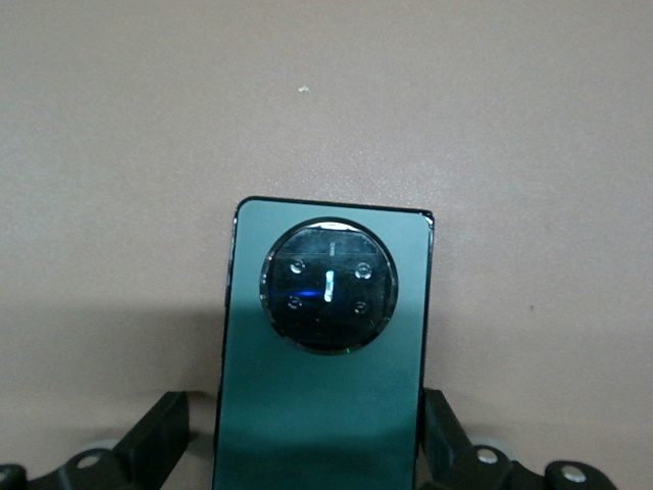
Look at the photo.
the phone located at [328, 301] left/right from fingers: 0.01 meters right.
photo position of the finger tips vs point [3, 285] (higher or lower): Lower.
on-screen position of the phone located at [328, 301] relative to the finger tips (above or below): Above.
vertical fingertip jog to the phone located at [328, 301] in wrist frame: 0.05 meters up.
